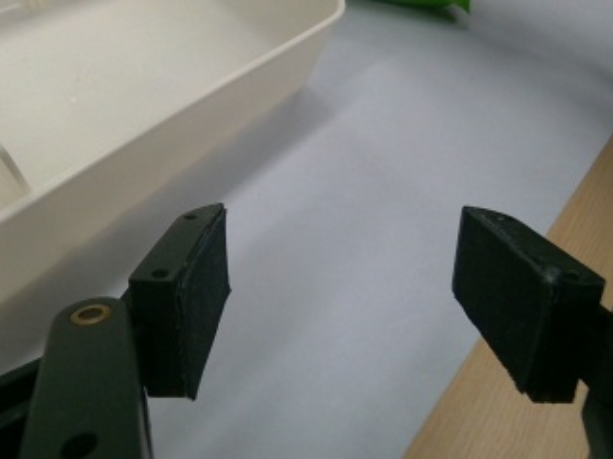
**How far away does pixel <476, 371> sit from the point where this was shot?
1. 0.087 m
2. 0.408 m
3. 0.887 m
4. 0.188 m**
4.

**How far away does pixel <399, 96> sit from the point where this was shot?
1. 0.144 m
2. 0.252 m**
2.

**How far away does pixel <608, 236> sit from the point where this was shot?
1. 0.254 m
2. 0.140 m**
1.

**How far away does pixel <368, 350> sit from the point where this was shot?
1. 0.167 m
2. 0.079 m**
1.

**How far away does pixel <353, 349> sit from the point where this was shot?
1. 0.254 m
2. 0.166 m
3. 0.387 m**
2.

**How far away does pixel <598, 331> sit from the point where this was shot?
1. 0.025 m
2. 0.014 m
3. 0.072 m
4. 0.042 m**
3.

